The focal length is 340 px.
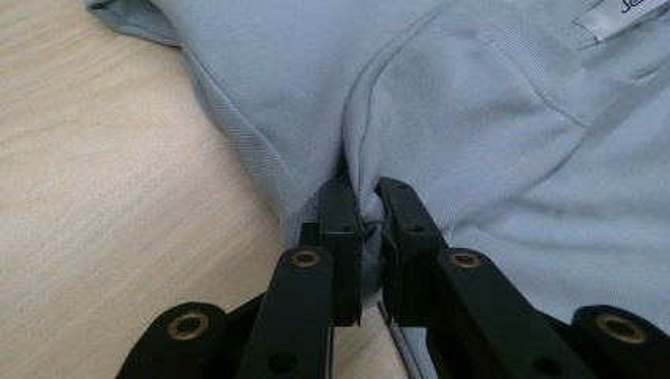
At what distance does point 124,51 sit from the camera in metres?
0.12

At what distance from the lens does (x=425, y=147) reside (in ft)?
0.36

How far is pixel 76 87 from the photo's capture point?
11.6cm

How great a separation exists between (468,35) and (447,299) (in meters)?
0.11

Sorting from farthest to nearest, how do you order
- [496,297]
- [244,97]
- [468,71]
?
1. [468,71]
2. [244,97]
3. [496,297]

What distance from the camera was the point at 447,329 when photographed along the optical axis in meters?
0.07

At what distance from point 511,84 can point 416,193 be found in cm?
5.6

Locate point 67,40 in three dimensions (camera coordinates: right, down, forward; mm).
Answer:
(-95, -53, 121)

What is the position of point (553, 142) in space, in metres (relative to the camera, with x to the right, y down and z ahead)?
(0.077, -0.016, 0.119)

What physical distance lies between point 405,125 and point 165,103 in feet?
0.27

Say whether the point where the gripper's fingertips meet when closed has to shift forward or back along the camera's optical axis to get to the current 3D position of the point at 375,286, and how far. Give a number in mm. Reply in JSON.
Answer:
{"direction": "back", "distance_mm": 22}

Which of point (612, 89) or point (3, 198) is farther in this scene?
point (612, 89)

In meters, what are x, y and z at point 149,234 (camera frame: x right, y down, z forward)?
(-0.058, 0.014, 0.107)

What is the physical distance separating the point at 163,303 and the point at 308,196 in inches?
2.18

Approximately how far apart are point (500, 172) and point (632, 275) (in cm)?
5.5

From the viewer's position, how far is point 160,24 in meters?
0.12

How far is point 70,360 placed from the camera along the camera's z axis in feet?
0.31

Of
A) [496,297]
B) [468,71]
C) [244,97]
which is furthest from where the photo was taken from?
[468,71]

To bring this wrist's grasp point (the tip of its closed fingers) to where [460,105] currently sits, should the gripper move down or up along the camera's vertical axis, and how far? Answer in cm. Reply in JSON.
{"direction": "up", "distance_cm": 3.6}

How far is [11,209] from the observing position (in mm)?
103

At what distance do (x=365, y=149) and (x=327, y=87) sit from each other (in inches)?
0.99

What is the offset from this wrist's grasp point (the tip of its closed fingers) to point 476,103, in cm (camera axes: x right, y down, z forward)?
(3.8, -3.7, 0.3)

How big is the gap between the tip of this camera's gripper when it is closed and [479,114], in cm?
5.2

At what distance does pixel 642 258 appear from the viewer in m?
0.11

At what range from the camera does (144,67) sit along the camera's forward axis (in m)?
0.12

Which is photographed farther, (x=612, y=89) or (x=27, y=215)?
(x=612, y=89)
